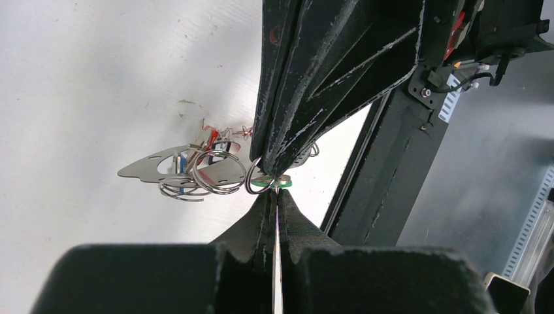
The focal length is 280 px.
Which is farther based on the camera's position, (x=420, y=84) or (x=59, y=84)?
(x=420, y=84)

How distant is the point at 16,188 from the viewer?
10.85 inches

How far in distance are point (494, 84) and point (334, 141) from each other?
0.229 meters

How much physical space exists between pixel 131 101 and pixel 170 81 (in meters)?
0.045

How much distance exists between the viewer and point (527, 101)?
544mm

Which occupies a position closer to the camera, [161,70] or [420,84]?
[161,70]

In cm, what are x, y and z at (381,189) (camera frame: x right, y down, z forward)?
(15.7, 4.7, 44.2)

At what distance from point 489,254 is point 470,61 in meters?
0.397

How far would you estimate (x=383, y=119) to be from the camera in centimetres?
42.5

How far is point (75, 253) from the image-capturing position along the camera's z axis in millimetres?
34

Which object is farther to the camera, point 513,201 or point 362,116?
point 513,201

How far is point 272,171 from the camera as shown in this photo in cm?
12.1

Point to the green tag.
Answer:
(271, 185)

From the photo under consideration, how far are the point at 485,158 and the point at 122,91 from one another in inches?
23.65

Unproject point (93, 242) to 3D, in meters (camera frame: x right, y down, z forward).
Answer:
(-0.205, 0.091, 0.308)

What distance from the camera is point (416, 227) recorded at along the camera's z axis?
486mm

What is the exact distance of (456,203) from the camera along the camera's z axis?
0.516m

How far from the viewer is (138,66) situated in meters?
0.296
